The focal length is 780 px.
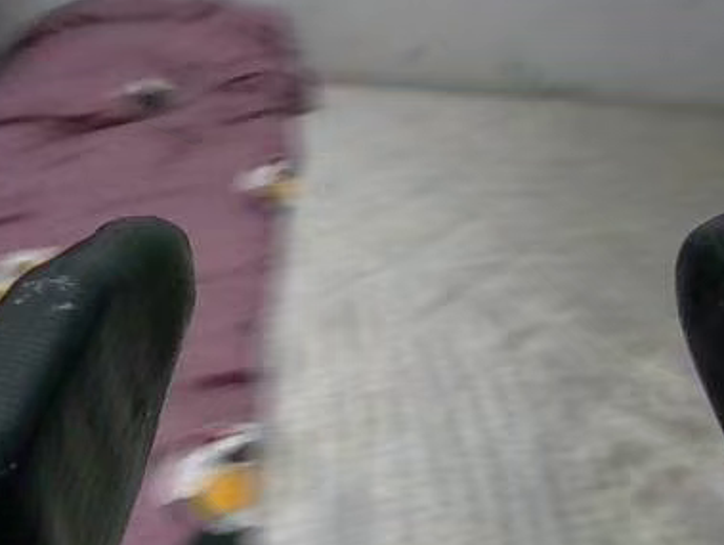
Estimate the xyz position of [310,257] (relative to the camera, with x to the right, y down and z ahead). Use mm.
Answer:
(-57, -18, 869)

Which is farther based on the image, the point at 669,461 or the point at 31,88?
the point at 31,88

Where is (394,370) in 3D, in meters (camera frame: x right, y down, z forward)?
(0.030, 0.088, 0.716)

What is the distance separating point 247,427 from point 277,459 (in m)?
0.035

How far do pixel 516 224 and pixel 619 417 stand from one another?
0.341 metres

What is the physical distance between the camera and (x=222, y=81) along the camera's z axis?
1.154m

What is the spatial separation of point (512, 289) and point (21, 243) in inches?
20.59

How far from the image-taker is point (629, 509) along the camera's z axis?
59.4 centimetres

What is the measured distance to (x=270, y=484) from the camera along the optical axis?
1.953 feet

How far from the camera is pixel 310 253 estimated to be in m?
0.872

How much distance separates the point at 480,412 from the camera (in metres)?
0.674

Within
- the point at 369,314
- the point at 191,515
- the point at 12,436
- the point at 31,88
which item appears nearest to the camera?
the point at 12,436

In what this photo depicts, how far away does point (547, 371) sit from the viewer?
72.7 centimetres

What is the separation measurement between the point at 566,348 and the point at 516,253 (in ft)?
0.579

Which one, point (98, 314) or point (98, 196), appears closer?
point (98, 314)

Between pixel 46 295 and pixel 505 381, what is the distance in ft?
2.170

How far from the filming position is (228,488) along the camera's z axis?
22.16 inches

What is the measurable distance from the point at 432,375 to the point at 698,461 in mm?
233

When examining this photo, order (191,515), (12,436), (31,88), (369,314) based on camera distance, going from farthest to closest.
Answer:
(31,88) → (369,314) → (191,515) → (12,436)

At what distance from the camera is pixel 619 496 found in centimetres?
60.5

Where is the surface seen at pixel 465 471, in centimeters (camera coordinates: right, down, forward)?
(8.2, 15.5, 61.8)

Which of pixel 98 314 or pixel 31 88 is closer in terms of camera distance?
pixel 98 314

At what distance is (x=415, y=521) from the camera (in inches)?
22.62
